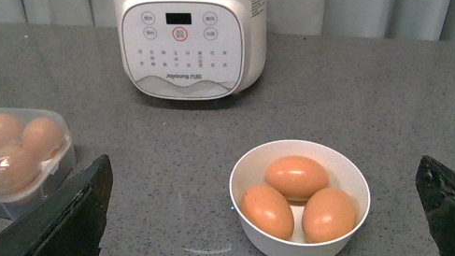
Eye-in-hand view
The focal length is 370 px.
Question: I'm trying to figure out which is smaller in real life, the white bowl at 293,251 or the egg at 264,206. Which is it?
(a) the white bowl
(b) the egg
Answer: b

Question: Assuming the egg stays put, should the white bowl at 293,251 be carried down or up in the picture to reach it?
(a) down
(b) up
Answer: b

